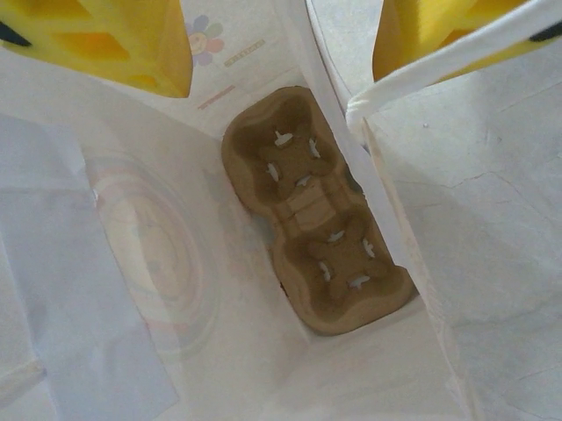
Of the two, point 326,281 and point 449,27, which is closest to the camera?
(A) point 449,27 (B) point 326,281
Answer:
A
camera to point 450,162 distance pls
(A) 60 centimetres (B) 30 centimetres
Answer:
B
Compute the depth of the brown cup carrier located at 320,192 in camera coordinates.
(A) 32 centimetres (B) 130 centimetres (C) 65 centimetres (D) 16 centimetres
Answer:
A
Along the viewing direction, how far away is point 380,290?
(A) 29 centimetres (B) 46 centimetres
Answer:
A
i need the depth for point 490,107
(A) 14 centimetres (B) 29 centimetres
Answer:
B
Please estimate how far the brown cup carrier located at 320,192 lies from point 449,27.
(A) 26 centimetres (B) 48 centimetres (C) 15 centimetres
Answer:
A
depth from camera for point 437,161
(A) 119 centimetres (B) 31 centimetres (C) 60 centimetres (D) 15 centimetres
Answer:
B
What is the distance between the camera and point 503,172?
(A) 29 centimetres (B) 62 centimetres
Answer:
A
